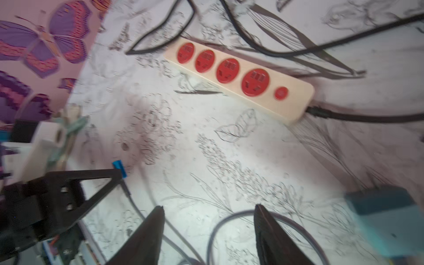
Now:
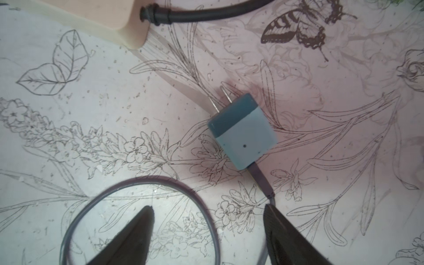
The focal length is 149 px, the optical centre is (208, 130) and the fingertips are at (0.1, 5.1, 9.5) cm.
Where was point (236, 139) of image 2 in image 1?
[385, 226]
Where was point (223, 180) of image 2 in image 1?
[352, 255]
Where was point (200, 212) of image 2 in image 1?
out of view
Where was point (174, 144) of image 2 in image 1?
[307, 202]
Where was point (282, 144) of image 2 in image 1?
out of view
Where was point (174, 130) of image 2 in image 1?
[308, 191]
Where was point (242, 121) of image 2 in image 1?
[395, 212]
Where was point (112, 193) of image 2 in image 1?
[249, 216]
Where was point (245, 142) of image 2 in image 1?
[396, 232]
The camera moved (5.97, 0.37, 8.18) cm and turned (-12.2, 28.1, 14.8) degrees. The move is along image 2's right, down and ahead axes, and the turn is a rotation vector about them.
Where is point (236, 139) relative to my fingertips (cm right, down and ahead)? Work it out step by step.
Match in image 1: (385, 226)
Lens distortion: small
Corrected for the turn = (385, 226) rotated by (12.2, -28.1, -14.8) degrees = (270, 142)
Parallax in x = 270 − 236 = 34 px
Pixels from centre = 270 − 208 = 62 px
Depth = (focal length × move right − pixels from centre × move ahead) ÷ parallax = (149 × 5.97 − 62 × 8.18) ÷ 34 = (889.53 − 507.16) ÷ 34 = 382.37 ÷ 34 = 11.2 cm
Right of the camera = (x − centre x) × depth ÷ focal length = (236 − 208) × 11.2 ÷ 149 = 2.1 cm
Down from the camera = (y − centre y) × depth ÷ focal length = (139 − 130) × 11.2 ÷ 149 = 0.7 cm
Offset = (right, down, depth) − fingertips = (2.1, 0.7, 11.2) − (0.1, 5.1, 9.5) = (2.0, -4.4, 1.7) cm
Would closing now pinch that exact spot? no
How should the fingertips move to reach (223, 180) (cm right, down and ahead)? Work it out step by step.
Match in image 1: (352, 255)
Lens distortion: small
Corrected for the turn = (352, 255) rotated by (12.2, -28.1, -14.8) degrees = (257, 167)
Parallax in x = 257 − 223 = 34 px
Pixels from centre = 257 − 208 = 49 px
Depth = (focal length × move right − pixels from centre × move ahead) ÷ parallax = (149 × 5.97 − 49 × 8.18) ÷ 34 = (889.53 − 400.82) ÷ 34 = 488.71 ÷ 34 = 14.4 cm
Right of the camera ≈ 1.5 cm
Down from the camera ≈ 4.5 cm
Offset = (right, down, depth) − fingertips = (1.5, 4.5, 14.4) − (0.1, 5.1, 9.5) = (1.4, -0.6, 4.9) cm
Would closing now pinch that exact spot? no
